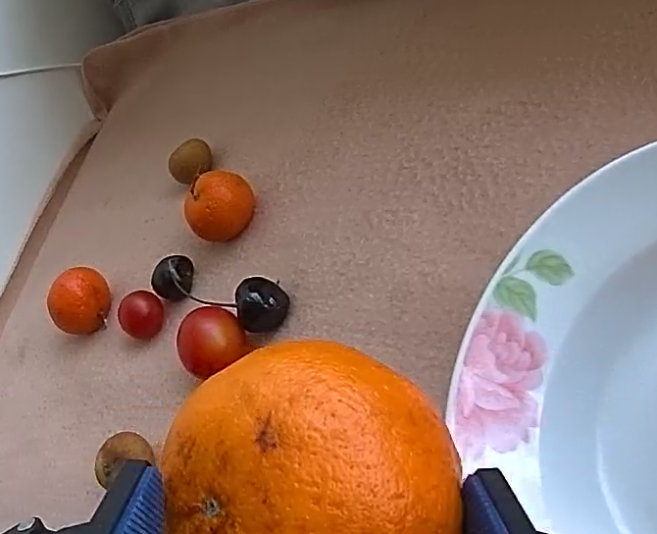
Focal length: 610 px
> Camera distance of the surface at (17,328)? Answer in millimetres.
412 mm
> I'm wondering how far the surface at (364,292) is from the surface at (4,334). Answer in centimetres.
31.8 cm
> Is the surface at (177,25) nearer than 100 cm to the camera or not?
yes
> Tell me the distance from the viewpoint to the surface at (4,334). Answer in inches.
16.5 in
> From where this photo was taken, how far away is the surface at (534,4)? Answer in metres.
0.269 m
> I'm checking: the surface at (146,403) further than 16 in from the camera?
no
